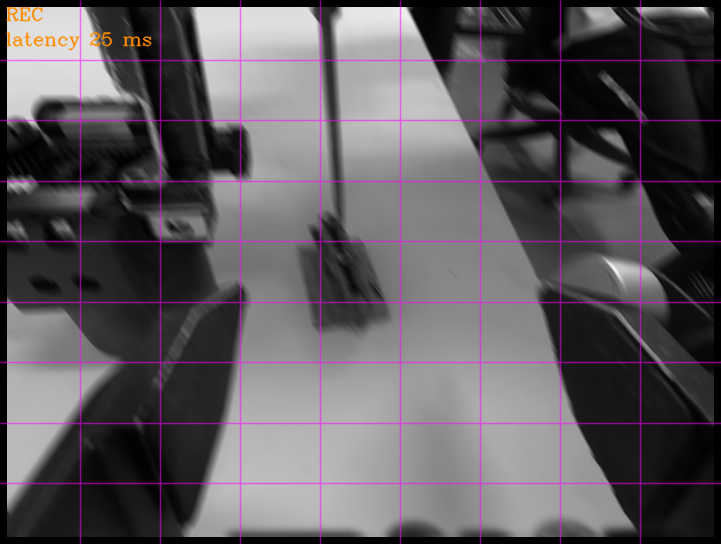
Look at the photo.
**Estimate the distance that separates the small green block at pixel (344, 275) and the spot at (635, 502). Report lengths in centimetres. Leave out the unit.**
10.7

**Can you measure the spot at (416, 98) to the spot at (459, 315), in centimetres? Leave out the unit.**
16.3

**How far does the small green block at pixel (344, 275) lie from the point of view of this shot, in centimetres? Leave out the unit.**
15.7

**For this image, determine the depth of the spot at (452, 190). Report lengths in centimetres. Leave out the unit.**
20.9

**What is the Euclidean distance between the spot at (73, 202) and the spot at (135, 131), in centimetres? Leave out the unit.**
3.5

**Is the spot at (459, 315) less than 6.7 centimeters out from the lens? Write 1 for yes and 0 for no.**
0

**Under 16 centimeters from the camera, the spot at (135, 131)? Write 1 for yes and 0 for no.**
1

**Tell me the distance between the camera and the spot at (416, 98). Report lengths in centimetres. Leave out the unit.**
26.9

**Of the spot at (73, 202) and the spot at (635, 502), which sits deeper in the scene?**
spot at (73, 202)

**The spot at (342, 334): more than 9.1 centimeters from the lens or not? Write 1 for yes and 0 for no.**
1

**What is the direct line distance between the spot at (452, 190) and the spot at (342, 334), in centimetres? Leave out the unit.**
9.6

